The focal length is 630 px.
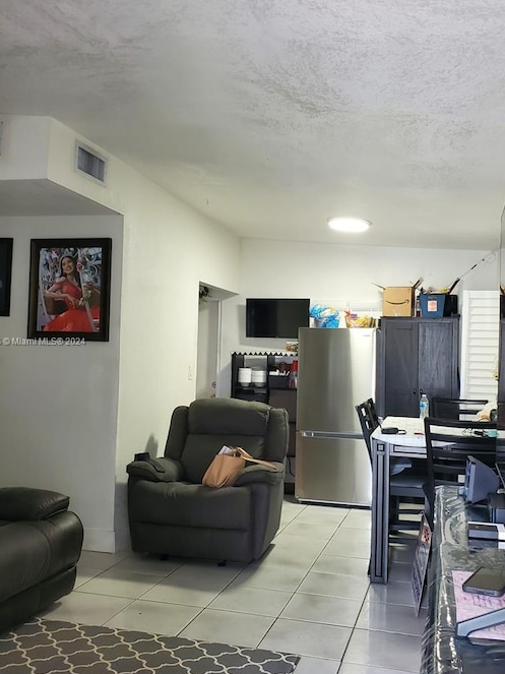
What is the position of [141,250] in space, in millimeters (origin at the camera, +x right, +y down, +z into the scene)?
(-793, -619, 4531)

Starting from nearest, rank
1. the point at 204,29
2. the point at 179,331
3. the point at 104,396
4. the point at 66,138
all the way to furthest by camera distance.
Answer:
1. the point at 204,29
2. the point at 66,138
3. the point at 104,396
4. the point at 179,331

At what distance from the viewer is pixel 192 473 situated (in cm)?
457

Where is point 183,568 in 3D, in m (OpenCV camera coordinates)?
(-0.44, 1.47, 3.98)

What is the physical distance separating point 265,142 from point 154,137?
0.65 meters

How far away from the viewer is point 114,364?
4264 mm

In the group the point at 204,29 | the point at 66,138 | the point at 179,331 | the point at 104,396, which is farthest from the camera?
the point at 179,331

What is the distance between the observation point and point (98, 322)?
168 inches

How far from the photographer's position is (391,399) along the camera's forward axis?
6219mm

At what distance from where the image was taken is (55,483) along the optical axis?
14.3 feet

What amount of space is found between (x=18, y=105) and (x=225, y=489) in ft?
8.27

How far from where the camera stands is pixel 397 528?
4.57 m

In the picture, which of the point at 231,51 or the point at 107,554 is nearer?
the point at 231,51

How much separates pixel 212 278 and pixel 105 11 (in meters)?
3.81

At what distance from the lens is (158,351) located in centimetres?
486

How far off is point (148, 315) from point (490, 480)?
296 centimetres

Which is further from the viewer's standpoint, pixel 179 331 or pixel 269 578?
pixel 179 331

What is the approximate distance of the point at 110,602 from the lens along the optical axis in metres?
3.41

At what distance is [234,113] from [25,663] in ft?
8.91

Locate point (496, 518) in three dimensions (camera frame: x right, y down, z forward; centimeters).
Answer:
(80, 59, 200)

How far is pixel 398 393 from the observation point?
6.19 m

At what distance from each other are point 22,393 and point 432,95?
330 centimetres
